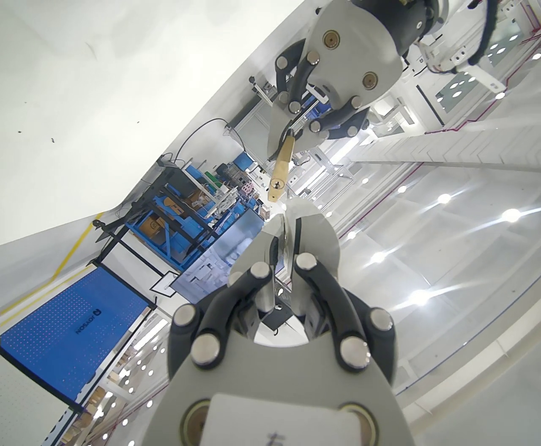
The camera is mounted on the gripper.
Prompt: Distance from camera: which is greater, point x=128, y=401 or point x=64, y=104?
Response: Point x=128, y=401, it's more distant.

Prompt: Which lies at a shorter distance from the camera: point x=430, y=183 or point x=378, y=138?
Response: I'd say point x=430, y=183.

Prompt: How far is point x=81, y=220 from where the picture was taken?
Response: About 1.80 m.

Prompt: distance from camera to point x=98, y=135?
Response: Roughly 0.29 m.

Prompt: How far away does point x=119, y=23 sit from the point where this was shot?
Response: About 0.19 m.

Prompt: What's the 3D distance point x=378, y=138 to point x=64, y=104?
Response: Looks like 7.42 m.

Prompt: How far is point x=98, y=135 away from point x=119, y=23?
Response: 0.17 m

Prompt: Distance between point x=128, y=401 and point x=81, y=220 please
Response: approx 5.60 m

